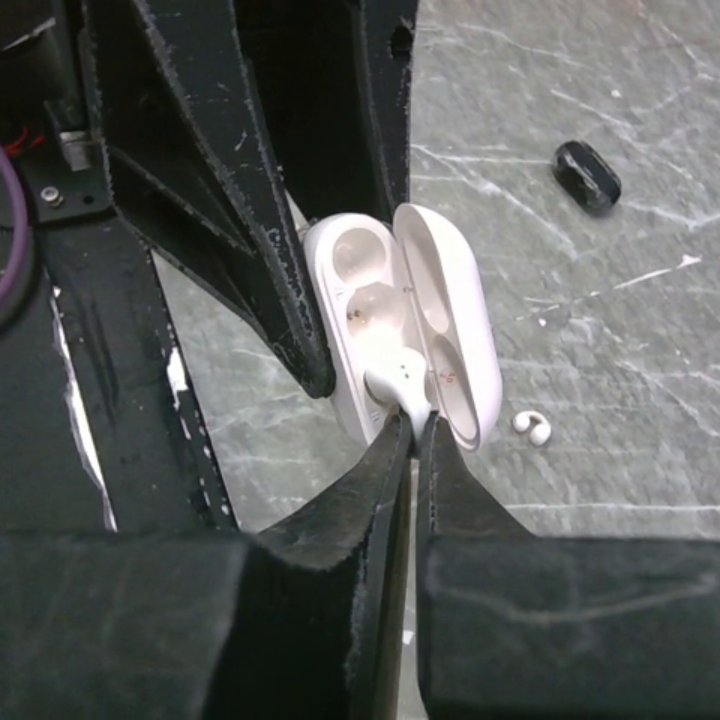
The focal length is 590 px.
**Question:** from the fingertips, is the white charging case near column 399, row 285 under 20 mm away
**Answer:** no

**Question:** How far to go forward till I'm level with the white earbud near column 395, row 378? Answer in a sentence.
**Answer:** In the gripper's forward direction, the gap from the tips to the white earbud near column 395, row 378 measures 6 mm.

**Question:** L/R offset to the white earbud near column 395, row 378 from the tips? Answer in a sentence.
**Answer:** Centering the tool tip on the white earbud near column 395, row 378 calls for a sideways translation of 5 mm to the left.

